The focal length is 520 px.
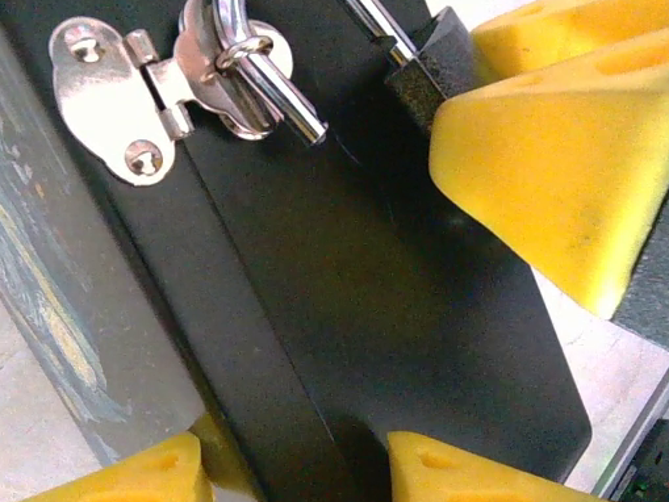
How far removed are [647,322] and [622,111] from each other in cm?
3.2

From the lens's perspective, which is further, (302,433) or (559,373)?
(559,373)

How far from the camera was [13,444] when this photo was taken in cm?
20.0

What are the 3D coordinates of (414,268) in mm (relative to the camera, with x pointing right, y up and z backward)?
(17, -4, -109)

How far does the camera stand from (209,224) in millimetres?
82

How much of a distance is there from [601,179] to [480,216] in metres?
0.02

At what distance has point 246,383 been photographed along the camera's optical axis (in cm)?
8.1

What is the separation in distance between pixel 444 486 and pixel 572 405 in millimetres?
81

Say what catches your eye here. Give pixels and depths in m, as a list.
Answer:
- hasp (115, 96): 0.080 m

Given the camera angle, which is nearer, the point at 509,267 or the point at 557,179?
the point at 557,179

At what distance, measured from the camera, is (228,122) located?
90mm

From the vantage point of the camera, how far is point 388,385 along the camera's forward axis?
100 mm

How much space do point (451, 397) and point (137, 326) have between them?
0.214 ft

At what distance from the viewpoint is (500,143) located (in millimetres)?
83

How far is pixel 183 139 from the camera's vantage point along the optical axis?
88 millimetres

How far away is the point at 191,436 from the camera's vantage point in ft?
0.28

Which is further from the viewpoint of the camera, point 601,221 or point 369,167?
point 369,167

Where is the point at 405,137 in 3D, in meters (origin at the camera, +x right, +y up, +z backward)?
(0.015, 0.024, -0.109)
